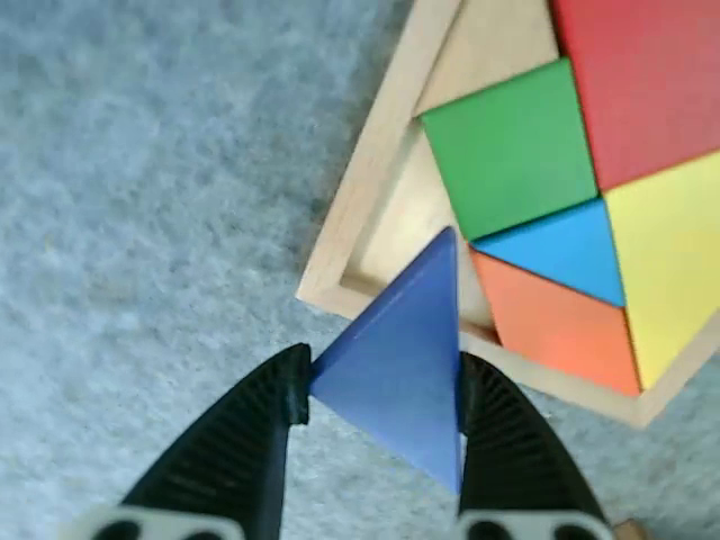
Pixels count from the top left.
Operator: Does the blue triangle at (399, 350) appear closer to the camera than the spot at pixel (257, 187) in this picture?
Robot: yes
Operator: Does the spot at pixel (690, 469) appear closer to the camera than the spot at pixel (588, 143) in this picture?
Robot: no
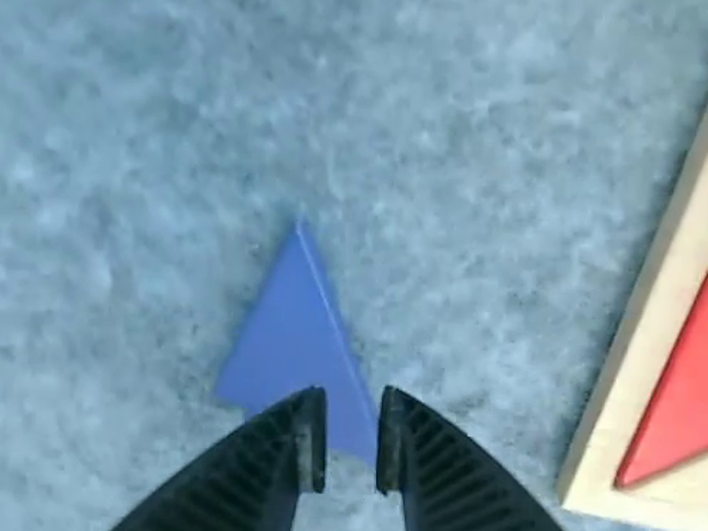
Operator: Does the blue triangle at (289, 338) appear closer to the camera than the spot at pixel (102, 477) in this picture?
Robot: yes
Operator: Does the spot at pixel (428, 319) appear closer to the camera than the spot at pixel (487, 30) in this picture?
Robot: no
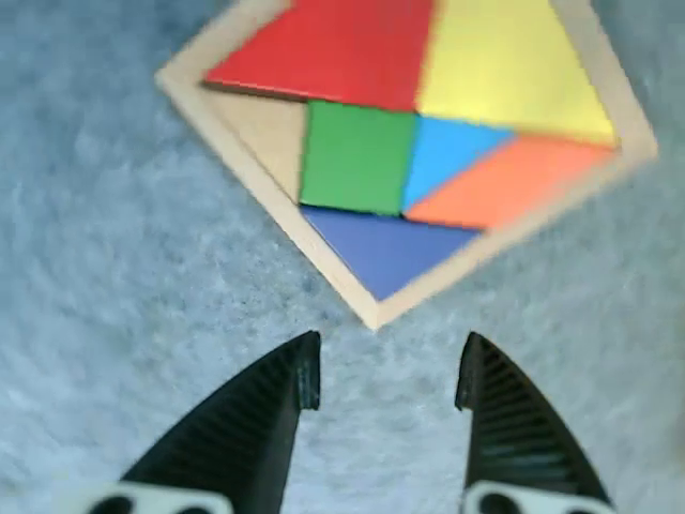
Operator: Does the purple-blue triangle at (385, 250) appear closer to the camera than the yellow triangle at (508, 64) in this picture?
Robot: no
